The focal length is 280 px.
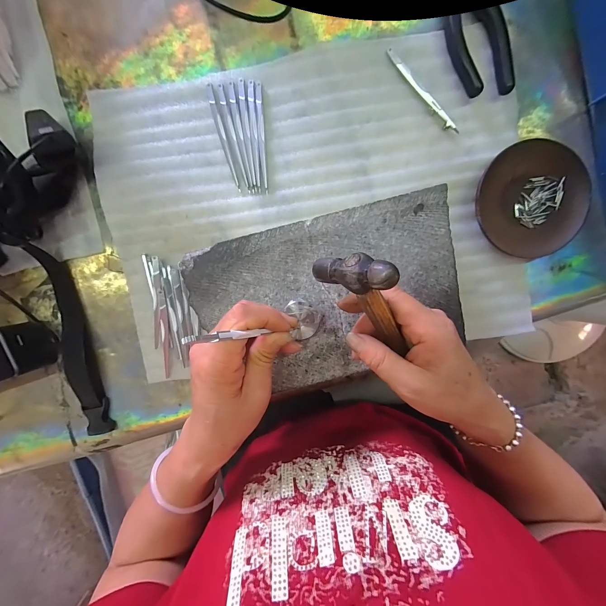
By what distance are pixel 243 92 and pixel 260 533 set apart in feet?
1.28

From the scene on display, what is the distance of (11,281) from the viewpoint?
313 mm

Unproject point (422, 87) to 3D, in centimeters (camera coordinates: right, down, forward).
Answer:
(12.1, -21.9, 28.2)

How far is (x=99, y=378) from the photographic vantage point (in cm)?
32.1

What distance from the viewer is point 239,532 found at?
0.663 ft

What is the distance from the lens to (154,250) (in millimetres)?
305

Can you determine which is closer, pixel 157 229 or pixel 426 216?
pixel 426 216

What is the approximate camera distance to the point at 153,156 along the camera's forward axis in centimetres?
29.0

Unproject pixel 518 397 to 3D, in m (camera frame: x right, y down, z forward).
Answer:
(0.702, 0.308, 0.901)

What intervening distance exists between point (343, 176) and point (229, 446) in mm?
274

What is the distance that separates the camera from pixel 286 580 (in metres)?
0.17

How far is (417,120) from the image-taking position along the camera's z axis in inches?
11.44

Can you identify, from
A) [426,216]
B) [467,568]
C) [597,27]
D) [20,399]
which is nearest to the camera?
[467,568]

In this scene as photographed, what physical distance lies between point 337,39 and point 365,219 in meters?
0.20

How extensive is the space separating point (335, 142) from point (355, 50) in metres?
0.09

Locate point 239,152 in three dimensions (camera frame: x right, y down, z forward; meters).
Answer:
(-0.066, -0.158, 0.291)

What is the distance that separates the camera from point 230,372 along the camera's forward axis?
7.22 inches

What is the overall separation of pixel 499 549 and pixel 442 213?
0.816ft

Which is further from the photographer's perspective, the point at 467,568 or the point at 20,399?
the point at 20,399

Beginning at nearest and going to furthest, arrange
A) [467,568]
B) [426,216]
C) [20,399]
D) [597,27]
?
1. [467,568]
2. [426,216]
3. [597,27]
4. [20,399]

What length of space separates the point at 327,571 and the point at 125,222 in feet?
1.14

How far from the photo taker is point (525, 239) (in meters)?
0.30

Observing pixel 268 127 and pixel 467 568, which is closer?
pixel 467 568
